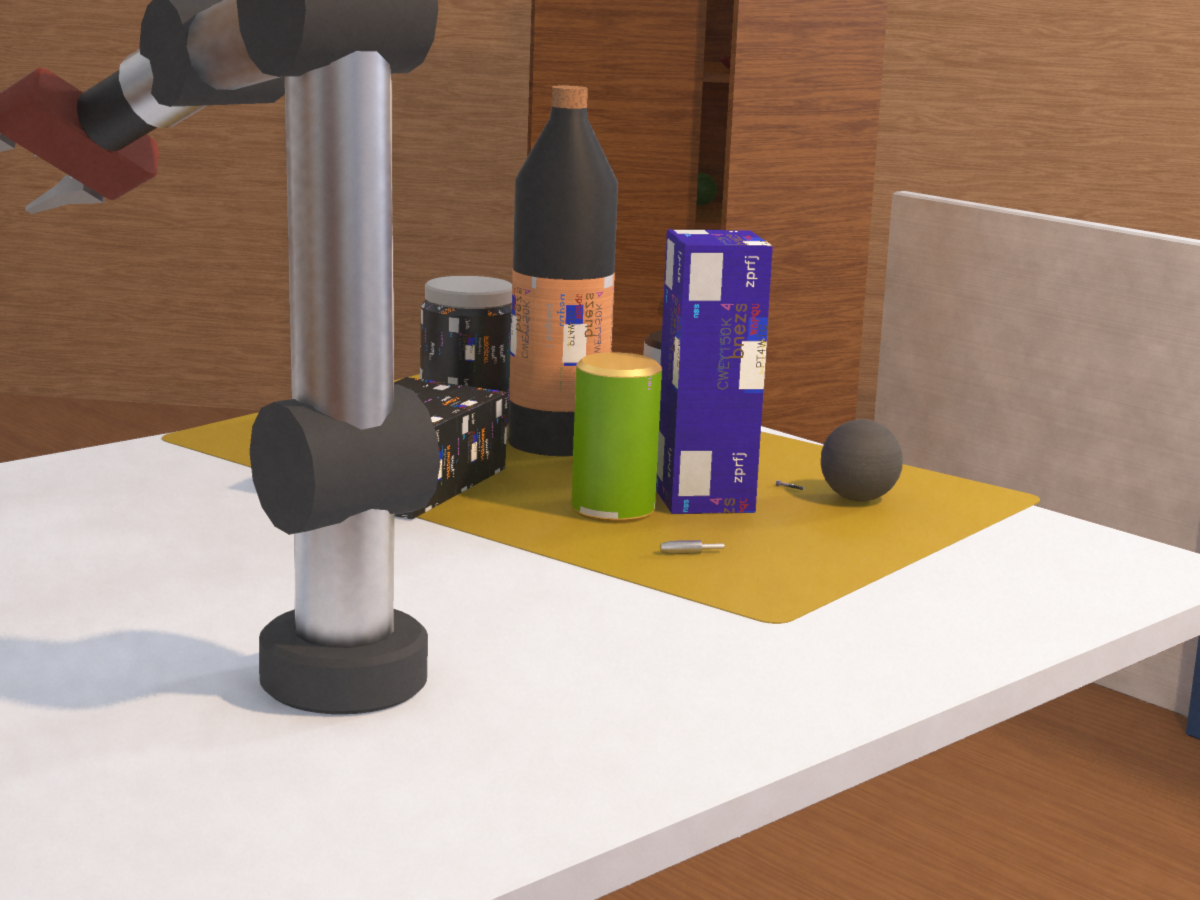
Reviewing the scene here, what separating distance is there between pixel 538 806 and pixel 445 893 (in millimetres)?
105

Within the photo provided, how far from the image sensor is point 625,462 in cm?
148.0

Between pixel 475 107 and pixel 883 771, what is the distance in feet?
11.304

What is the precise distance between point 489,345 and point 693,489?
0.281 m

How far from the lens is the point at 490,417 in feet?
5.197

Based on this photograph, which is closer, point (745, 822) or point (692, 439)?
point (745, 822)

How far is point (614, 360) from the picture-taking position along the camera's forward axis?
1.493m

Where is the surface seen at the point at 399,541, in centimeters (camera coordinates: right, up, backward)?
(-14.9, -6.8, -143.8)

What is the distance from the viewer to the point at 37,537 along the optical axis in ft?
4.643

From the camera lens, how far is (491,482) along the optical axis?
158.7cm

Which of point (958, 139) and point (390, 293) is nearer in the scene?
point (390, 293)

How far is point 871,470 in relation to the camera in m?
1.540

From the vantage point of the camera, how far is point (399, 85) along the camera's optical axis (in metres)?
4.425

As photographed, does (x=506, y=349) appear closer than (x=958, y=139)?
Yes

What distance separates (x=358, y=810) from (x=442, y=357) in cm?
74.3

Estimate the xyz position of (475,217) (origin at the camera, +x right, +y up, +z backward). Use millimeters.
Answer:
(-290, 541, -4489)

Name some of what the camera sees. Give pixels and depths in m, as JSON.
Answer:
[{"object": "can", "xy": [616, 437], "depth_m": 1.474}, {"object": "plug", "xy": [687, 547], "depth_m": 1.427}]

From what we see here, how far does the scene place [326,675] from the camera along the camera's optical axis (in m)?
1.122
